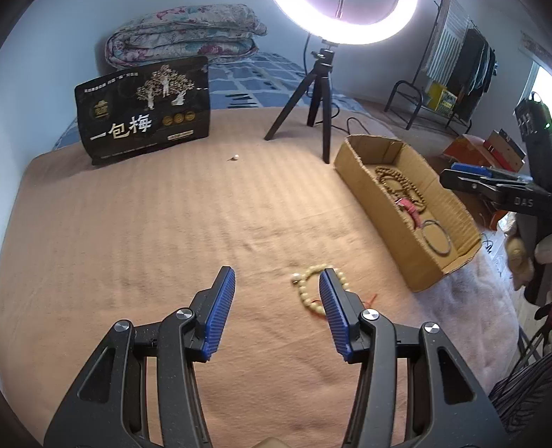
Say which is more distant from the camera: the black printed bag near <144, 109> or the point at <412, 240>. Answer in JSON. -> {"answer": "black printed bag near <144, 109>"}
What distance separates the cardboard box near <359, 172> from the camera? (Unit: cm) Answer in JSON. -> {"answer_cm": 28.5}
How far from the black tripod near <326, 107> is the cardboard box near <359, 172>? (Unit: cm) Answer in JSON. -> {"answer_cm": 13.3}
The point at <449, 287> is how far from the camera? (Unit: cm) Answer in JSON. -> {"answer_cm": 24.3}
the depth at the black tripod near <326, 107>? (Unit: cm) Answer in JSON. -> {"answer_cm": 32.1}
